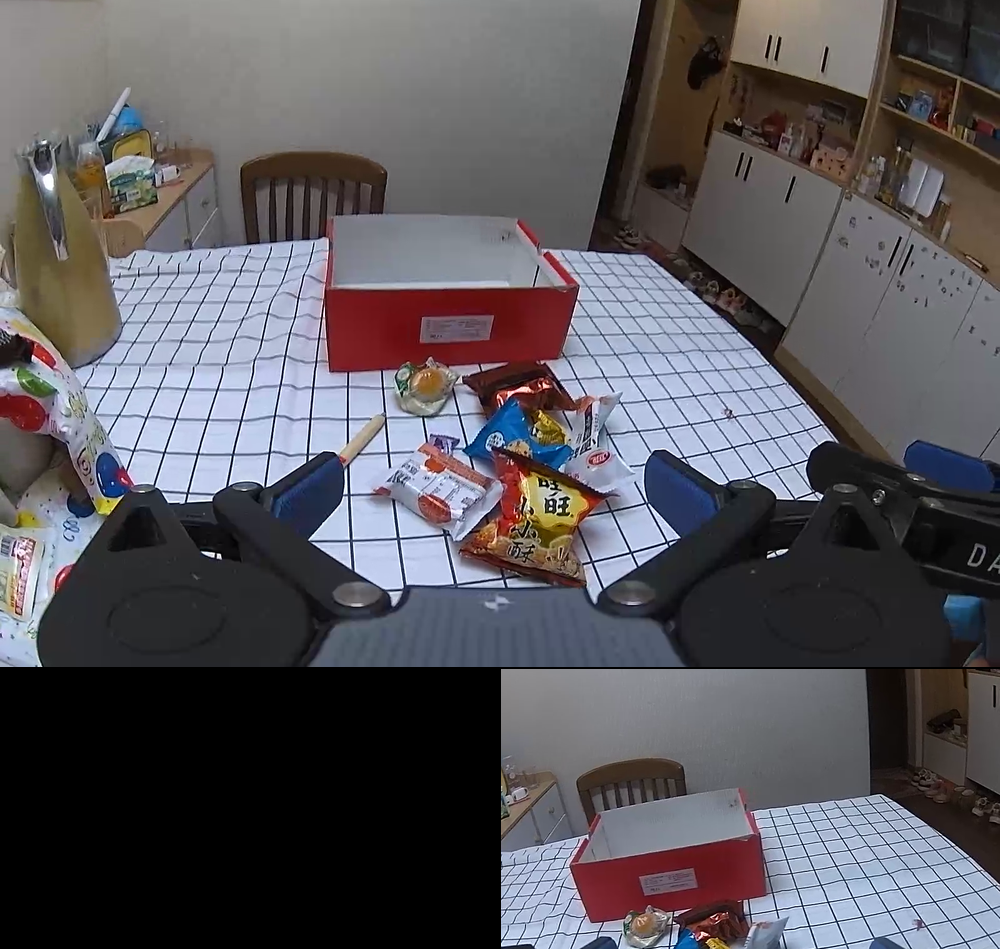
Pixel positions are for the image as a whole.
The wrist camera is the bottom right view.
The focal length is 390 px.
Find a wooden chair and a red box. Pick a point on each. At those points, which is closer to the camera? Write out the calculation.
Wooden chair: at (630, 784), depth ≈ 143.7 cm
Red box: at (670, 874), depth ≈ 54.0 cm
Comparison: 54.0 < 143.7
Answer: red box
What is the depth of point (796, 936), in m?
0.492
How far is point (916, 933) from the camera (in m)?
0.462
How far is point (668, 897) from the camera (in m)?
0.558
